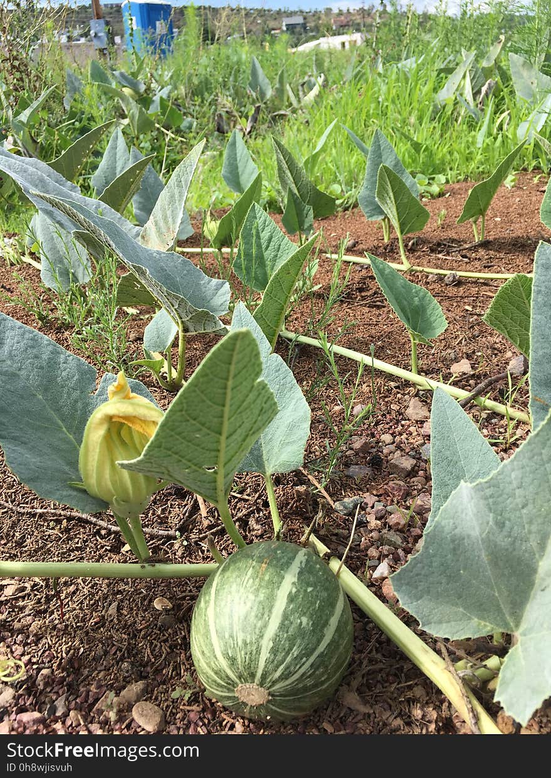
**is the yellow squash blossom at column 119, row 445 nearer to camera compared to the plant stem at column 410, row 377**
Yes.

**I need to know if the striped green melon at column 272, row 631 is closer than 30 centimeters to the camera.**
No.

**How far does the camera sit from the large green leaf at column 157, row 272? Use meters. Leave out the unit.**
0.636

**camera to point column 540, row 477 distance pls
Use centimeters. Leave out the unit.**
44.6

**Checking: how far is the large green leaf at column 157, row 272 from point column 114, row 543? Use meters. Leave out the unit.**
0.172

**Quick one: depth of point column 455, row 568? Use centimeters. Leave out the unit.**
46.0

